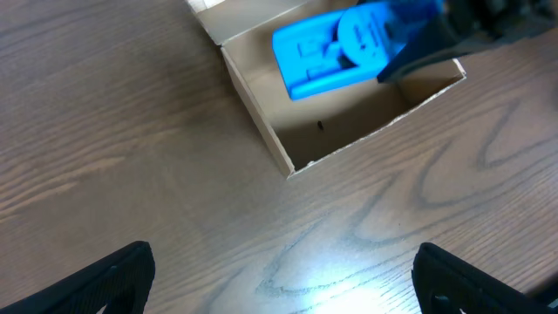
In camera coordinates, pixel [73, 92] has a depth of 353 millimeters.
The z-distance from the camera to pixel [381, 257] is 335 millimeters.
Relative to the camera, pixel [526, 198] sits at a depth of 351 millimeters.
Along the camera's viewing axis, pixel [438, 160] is 354 millimeters out.
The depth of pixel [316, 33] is 212 millimeters.
